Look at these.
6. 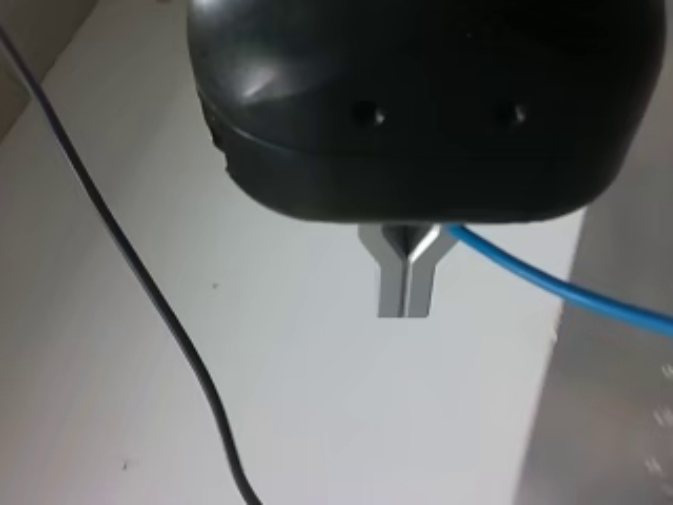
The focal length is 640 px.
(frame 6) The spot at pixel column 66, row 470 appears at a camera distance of one hundred thirty centimetres.
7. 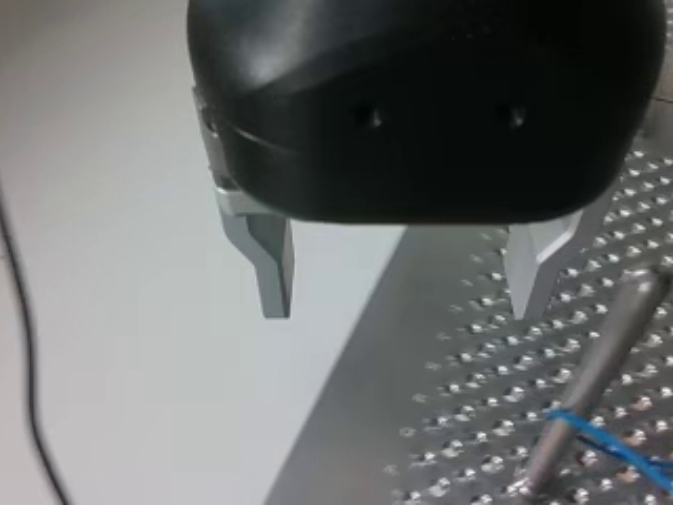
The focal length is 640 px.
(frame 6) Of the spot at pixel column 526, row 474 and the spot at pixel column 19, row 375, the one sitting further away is the spot at pixel column 19, row 375.
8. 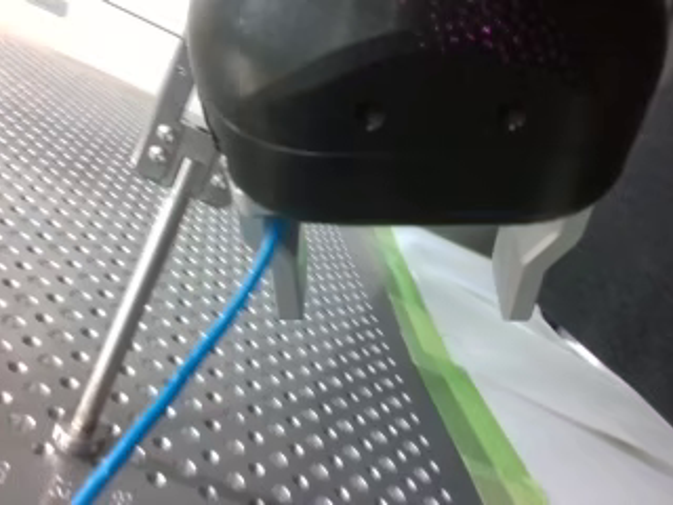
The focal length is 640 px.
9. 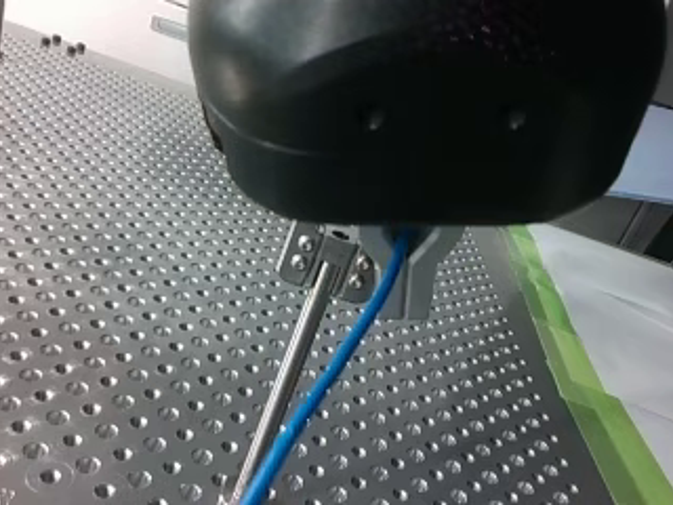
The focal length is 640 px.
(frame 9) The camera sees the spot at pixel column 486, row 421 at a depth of thirty-six centimetres.
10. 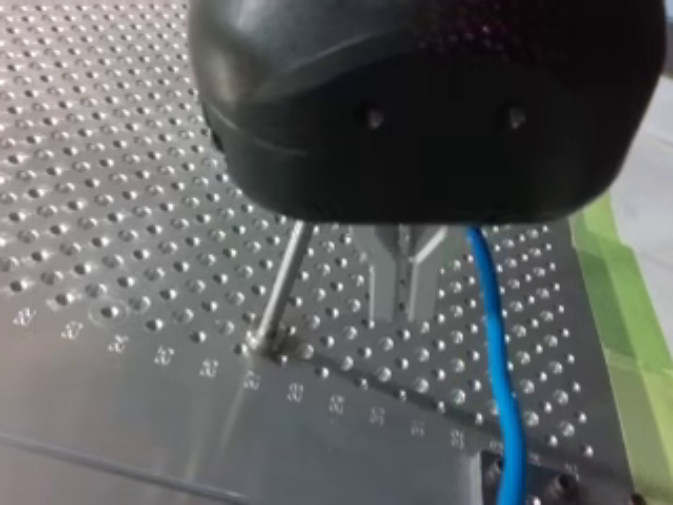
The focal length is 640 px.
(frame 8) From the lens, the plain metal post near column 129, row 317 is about twenty-two centimetres away.
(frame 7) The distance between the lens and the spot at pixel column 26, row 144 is forty-seven centimetres.
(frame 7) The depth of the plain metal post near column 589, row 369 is twenty-one centimetres.
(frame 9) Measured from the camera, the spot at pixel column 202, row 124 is sixty-nine centimetres away.
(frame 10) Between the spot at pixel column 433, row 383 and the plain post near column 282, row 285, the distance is ten centimetres.
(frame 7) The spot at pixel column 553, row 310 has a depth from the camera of thirty-six centimetres.
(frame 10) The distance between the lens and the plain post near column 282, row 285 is twenty-eight centimetres.
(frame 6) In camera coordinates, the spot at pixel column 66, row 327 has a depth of one hundred fifty-six centimetres.
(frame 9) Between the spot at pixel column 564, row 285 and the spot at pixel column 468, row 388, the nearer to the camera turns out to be the spot at pixel column 468, row 388.
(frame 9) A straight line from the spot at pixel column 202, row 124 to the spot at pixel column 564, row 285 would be forty-one centimetres long.
